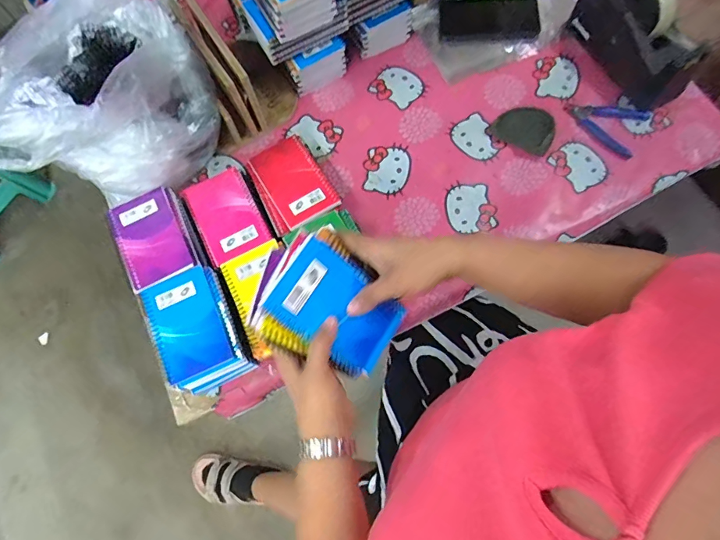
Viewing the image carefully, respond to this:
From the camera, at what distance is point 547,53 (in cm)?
72.4

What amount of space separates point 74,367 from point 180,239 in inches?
39.13

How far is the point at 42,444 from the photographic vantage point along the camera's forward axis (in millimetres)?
1256

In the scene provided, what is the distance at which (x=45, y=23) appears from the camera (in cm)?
52.7

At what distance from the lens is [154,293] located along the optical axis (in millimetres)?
563

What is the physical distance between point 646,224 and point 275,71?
3.552ft

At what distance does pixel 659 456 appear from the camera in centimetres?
21.2

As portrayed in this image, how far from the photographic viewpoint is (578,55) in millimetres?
691

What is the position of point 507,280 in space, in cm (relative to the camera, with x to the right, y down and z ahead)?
(14.4, 1.0, 42.1)

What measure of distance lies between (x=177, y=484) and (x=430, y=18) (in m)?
1.30

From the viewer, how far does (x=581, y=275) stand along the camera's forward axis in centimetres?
40.1

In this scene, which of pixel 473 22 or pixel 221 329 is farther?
pixel 473 22

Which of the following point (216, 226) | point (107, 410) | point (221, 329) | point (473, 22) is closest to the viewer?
point (221, 329)

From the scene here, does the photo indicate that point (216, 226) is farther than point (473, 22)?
No

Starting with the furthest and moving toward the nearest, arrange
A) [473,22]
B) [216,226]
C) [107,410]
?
1. [107,410]
2. [473,22]
3. [216,226]

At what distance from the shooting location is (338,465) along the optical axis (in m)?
0.39

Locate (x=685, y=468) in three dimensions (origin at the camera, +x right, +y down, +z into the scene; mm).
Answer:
(152, 93, 201)

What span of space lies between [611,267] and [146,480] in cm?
130.7

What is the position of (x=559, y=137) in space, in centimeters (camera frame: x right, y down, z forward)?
(30.5, -20.2, 65.7)

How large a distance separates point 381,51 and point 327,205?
1.012 ft

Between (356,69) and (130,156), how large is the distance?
37.6 cm

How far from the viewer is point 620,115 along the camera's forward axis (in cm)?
66.7

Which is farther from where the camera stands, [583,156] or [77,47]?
[583,156]
